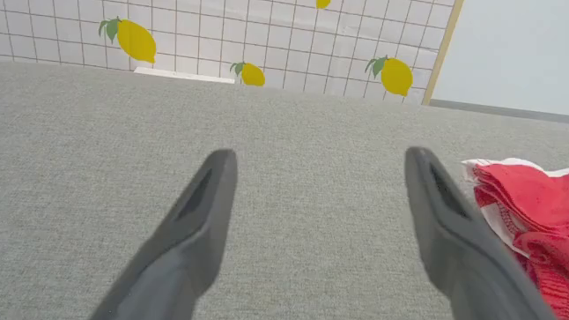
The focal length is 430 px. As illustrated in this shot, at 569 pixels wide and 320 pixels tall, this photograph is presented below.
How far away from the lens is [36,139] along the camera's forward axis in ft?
1.08

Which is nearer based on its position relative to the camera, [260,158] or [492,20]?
[260,158]

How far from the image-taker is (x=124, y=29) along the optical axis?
0.91 m

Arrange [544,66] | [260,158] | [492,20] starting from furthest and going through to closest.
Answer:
[544,66]
[492,20]
[260,158]

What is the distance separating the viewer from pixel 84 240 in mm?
254

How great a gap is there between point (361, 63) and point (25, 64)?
0.69 m

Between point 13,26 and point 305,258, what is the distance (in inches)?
36.94

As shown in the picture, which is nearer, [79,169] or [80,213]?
[80,213]

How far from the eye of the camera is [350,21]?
0.91 m

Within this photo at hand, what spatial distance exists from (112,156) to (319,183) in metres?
0.15

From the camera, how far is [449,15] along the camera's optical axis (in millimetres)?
910

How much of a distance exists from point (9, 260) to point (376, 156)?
268 mm

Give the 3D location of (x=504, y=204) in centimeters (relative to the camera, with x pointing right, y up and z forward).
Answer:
(13.6, -2.7, 26.1)

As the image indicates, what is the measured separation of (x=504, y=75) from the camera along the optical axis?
45.32 inches

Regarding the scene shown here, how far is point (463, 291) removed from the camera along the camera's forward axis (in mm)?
72

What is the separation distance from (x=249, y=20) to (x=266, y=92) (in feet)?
1.68

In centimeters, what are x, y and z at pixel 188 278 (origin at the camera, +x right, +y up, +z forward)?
(-1.8, -2.1, 8.1)

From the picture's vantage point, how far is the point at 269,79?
982 mm

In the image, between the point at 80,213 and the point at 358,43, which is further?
the point at 358,43

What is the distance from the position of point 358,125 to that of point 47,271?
0.28 meters

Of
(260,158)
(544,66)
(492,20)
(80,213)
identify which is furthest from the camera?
(544,66)

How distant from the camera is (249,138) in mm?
364

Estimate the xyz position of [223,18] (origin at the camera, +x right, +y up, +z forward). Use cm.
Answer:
(-13.1, 30.5, 90.6)
